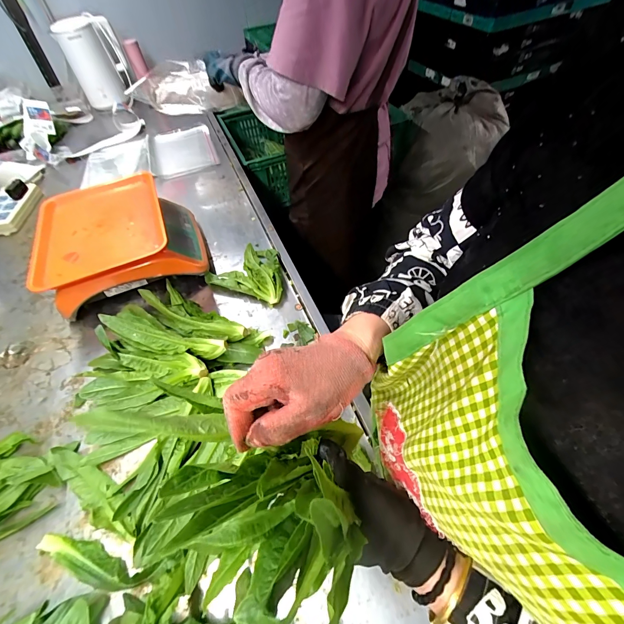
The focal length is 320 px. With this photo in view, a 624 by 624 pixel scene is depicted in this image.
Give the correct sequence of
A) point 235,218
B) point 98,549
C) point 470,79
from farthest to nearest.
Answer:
point 470,79 > point 235,218 > point 98,549

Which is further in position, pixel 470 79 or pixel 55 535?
pixel 470 79

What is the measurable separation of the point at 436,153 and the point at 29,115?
52.97 inches

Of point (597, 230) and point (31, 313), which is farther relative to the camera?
point (31, 313)

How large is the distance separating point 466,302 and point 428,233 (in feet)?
0.585

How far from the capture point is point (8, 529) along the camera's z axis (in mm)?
419

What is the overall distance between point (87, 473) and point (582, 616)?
1.813ft

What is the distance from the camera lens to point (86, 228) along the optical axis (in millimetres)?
614

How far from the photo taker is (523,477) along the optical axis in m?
0.145

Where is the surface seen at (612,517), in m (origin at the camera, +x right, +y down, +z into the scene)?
(0.133, 0.091, 0.140)

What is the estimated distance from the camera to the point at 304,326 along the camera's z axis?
0.585m

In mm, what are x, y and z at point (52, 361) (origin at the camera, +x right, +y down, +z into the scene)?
(-468, 89, 572)

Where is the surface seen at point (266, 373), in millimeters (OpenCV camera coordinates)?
(-35, 47, 241)

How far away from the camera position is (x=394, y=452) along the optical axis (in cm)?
28.8

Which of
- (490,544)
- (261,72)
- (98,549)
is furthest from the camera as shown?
(261,72)

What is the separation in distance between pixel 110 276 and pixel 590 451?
26.40 inches

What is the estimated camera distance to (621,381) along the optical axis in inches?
5.61

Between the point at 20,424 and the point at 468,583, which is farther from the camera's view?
the point at 20,424

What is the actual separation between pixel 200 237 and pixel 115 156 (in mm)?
576

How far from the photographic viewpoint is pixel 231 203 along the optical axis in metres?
0.833

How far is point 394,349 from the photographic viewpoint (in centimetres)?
25.1

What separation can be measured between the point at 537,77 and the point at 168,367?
1567mm

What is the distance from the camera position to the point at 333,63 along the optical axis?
53.5cm
